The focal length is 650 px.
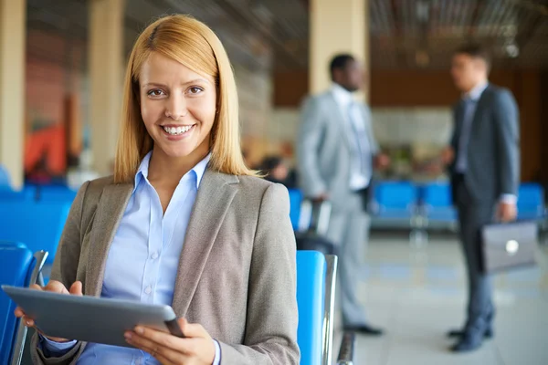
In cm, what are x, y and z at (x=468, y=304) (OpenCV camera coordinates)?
(116, 73, 389)

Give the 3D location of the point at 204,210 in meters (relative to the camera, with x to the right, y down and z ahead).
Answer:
(-0.15, 0.06, 1.39)

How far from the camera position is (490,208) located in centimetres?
389

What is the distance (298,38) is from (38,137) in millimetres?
10109

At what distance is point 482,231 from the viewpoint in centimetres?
341

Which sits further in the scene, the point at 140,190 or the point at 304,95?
the point at 304,95

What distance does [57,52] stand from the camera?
1648 centimetres

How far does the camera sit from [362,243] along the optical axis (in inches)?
168

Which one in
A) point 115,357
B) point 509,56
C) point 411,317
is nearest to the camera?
point 115,357

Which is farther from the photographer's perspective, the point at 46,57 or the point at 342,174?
the point at 46,57

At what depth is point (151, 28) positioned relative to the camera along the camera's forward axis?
1421mm

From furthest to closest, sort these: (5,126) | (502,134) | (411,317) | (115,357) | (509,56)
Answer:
1. (509,56)
2. (5,126)
3. (411,317)
4. (502,134)
5. (115,357)

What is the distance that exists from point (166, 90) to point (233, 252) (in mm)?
372

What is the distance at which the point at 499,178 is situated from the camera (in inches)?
151

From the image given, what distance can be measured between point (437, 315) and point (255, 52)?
12.2 metres

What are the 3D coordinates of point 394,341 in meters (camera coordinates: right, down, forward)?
(0.74, 0.98, 4.03)

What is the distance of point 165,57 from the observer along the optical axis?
4.45 ft

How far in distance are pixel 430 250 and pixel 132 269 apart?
25.8 feet

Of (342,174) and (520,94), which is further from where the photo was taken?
(520,94)

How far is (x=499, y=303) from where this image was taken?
5219 mm

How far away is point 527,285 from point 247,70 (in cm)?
1361

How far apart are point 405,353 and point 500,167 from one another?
4.00 feet

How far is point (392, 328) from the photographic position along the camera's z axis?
14.3ft
